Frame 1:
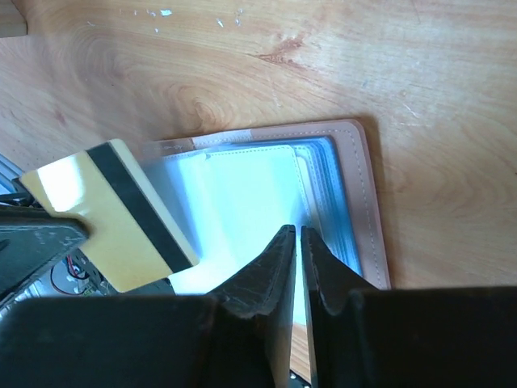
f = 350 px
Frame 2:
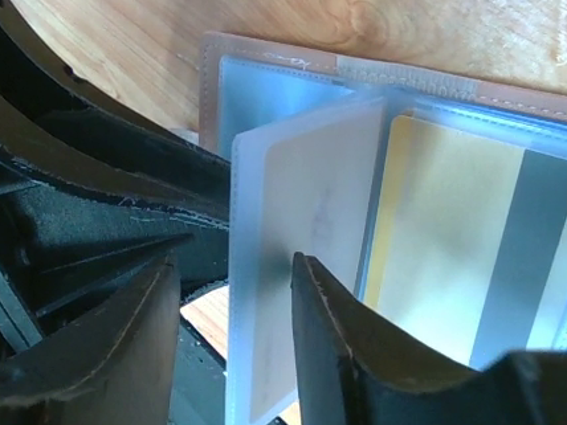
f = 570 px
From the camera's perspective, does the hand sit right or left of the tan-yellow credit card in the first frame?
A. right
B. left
A

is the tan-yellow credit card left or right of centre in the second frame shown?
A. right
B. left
A

